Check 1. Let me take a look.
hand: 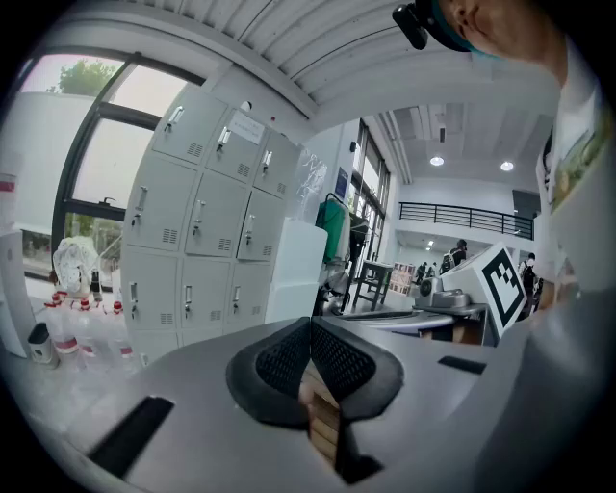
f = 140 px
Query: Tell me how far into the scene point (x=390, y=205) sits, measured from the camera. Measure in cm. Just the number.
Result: 511
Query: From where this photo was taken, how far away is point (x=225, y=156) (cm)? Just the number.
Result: 68
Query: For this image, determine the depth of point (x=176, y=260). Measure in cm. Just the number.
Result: 58
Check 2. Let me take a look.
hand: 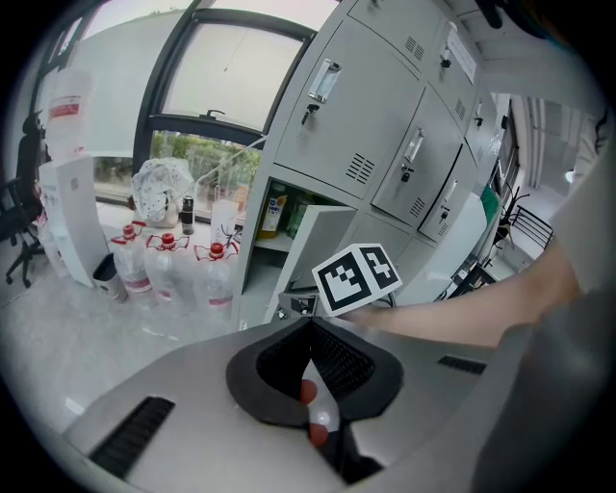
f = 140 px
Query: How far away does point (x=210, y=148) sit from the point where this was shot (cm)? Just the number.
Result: 77
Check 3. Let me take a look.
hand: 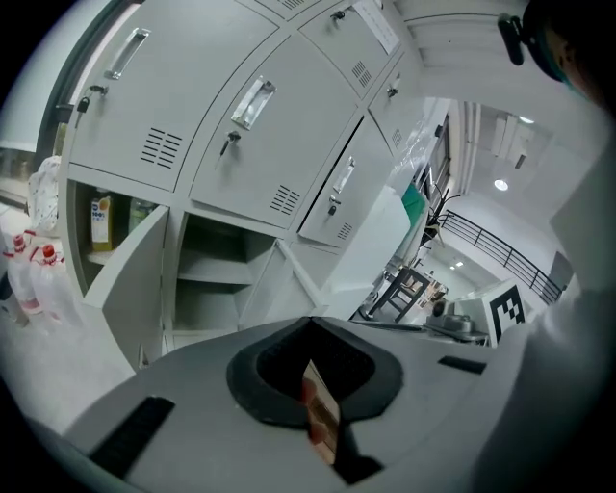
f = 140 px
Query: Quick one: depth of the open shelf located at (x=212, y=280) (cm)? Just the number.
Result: 41
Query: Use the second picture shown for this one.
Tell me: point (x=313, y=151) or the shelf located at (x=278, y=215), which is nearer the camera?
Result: point (x=313, y=151)
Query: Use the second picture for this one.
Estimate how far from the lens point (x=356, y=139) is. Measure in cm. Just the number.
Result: 30
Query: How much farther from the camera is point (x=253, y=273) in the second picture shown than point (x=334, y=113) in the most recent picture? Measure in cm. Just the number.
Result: 30
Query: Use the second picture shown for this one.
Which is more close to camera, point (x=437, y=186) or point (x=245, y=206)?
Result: point (x=437, y=186)
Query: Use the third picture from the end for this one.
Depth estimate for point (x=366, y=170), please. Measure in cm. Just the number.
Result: 371
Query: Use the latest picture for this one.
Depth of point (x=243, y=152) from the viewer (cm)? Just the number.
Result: 25
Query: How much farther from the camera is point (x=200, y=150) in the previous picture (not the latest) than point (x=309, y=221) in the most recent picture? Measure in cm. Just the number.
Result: 33
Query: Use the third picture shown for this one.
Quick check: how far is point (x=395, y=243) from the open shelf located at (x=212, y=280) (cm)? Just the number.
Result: 97
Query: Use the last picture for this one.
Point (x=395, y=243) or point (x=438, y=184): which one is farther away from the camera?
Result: point (x=438, y=184)
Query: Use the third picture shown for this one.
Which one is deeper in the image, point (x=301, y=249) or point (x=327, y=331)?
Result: point (x=301, y=249)
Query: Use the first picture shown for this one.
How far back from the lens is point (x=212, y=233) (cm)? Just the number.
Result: 70
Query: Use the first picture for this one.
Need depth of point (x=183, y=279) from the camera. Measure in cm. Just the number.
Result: 62
